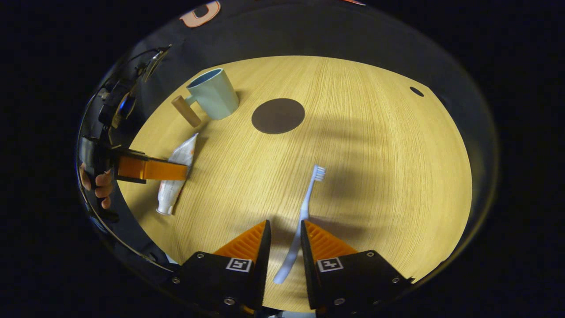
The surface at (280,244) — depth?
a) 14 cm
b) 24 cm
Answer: a) 14 cm
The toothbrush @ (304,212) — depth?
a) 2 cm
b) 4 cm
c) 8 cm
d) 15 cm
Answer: d) 15 cm
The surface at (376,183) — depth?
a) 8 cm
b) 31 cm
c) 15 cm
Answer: c) 15 cm
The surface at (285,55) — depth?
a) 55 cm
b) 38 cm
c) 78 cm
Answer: b) 38 cm
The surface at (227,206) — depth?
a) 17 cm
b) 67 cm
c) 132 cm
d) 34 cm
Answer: a) 17 cm
